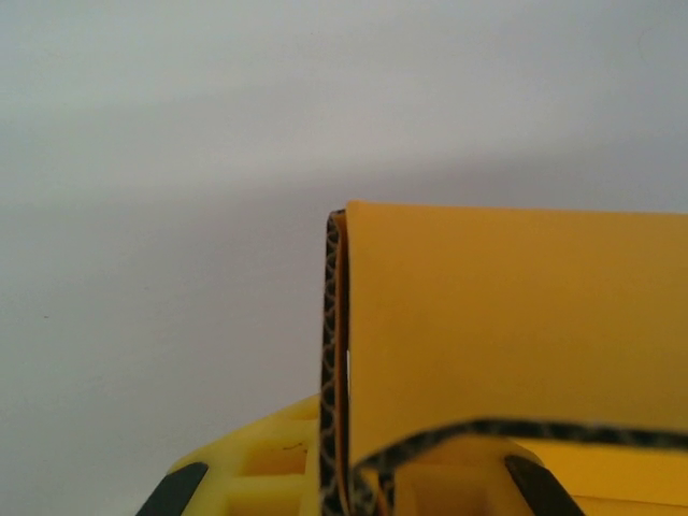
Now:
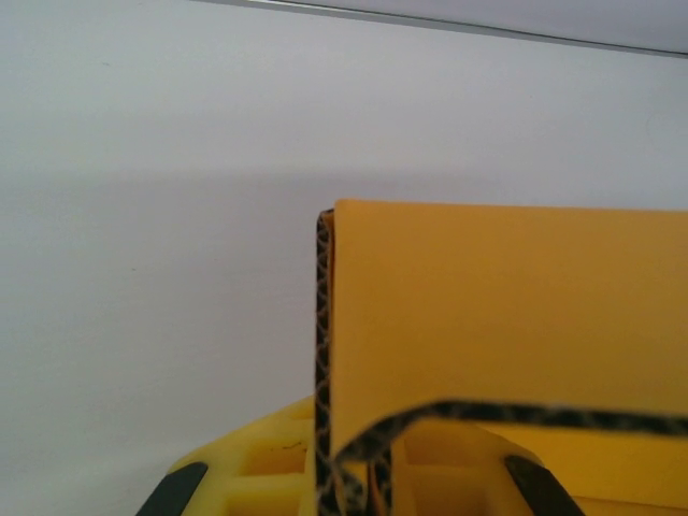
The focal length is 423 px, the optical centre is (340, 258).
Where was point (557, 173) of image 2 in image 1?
[548, 117]
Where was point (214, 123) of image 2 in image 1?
[136, 119]
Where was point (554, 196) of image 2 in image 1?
[547, 144]
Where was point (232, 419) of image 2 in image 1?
hidden
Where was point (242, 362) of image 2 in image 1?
[197, 407]
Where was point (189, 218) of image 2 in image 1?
[116, 241]
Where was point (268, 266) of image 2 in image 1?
[217, 283]
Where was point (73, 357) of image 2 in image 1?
out of view
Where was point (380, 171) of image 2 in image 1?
[341, 147]
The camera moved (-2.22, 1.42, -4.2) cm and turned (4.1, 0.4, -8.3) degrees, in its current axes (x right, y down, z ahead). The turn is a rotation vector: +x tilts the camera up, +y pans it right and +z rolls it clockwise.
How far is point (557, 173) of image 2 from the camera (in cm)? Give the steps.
Same point in image 1: (548, 117)
Lens distortion: small
Corrected for the turn = (548, 117) rotated by (-4.1, -0.4, 8.3) degrees = (556, 181)
Parallax in y = 181 − 173 = 8 px, too small to triangulate
Depth ≈ 38.4 cm
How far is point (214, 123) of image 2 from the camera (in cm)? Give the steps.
Same point in image 1: (136, 119)
Lens distortion: small
Corrected for the turn = (136, 119) rotated by (-4.1, -0.4, 8.3) degrees = (157, 124)
Parallax in x = 157 − 214 = -57 px
Pixels from centre = 157 − 340 = -183 px
Depth = (focal length × move right − pixels from centre × move ahead) ÷ parallax = (423 × (-2.22) − (-183) × (-4.2)) ÷ (-57) = (-939.06 − 768.6) ÷ (-57) = -1707.66 ÷ (-57) = 30.0 cm
